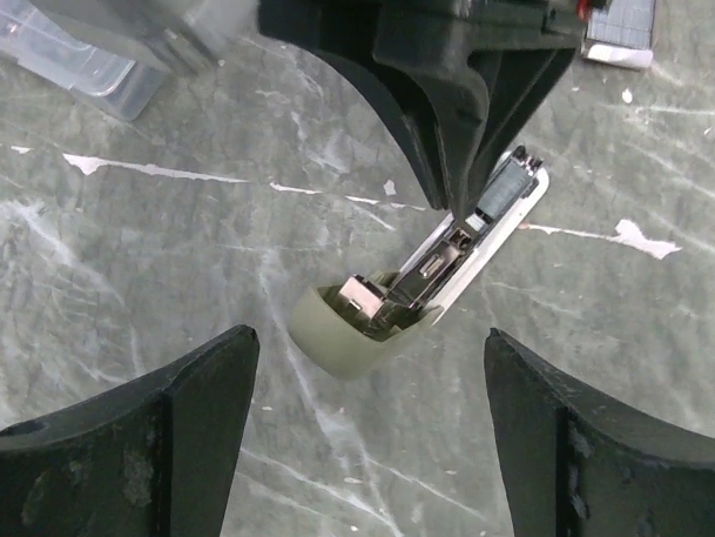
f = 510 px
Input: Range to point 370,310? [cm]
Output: 14.6 centimeters.
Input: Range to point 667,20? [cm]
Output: 28.1 centimeters.
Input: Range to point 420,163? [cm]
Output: 18.8 centimeters.
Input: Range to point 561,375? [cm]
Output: 10.0 centimeters.
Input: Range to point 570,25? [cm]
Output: 14.7 centimeters.
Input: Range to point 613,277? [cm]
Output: 24.7 centimeters.
